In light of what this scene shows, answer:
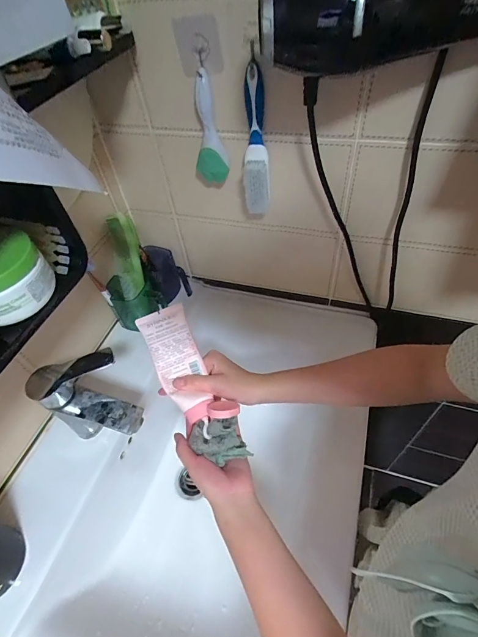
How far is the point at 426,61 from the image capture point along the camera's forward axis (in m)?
0.329

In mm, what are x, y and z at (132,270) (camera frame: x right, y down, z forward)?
(-199, -90, 639)

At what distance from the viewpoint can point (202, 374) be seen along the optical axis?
1.413ft

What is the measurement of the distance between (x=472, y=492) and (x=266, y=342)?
455 millimetres

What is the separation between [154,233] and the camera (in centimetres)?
68.7

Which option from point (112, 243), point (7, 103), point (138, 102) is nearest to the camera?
point (7, 103)

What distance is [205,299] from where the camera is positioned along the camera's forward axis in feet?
2.458

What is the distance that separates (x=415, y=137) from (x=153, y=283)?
48.9cm

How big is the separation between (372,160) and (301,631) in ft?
1.701

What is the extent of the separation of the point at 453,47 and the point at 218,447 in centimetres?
47.6

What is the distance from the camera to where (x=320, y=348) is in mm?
689

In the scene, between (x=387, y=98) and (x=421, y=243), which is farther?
(x=421, y=243)

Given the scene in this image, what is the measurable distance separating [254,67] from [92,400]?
0.475 m

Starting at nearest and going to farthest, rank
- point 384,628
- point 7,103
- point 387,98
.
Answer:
point 7,103 < point 384,628 < point 387,98

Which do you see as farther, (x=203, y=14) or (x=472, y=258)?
(x=472, y=258)

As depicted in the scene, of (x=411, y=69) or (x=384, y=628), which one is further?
(x=411, y=69)

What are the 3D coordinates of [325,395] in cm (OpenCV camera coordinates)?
(11.0, 9.7, 43.2)

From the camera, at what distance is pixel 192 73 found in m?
0.436

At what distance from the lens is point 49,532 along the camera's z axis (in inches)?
20.21

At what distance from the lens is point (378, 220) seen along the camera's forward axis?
51.8cm

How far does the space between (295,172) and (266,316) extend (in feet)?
1.022

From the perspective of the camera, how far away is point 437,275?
551 millimetres

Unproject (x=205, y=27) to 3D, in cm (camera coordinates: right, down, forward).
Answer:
(-4.0, -34.4, 40.2)
